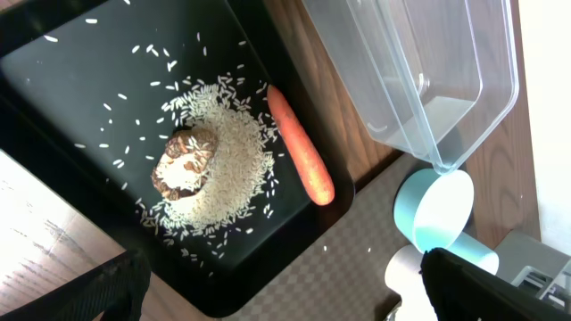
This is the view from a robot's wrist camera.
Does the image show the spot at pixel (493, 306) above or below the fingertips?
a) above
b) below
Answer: b)
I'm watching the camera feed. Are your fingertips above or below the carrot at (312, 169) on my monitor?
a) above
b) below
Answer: b)
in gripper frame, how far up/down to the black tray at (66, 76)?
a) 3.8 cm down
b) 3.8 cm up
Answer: b)
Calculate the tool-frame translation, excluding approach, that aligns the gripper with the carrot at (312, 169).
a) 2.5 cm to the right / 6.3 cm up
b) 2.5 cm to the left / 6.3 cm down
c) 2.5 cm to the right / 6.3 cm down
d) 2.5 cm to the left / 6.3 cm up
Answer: c)
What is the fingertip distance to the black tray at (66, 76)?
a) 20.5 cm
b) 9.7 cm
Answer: a)
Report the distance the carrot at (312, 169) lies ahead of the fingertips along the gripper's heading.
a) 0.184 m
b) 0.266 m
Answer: a)
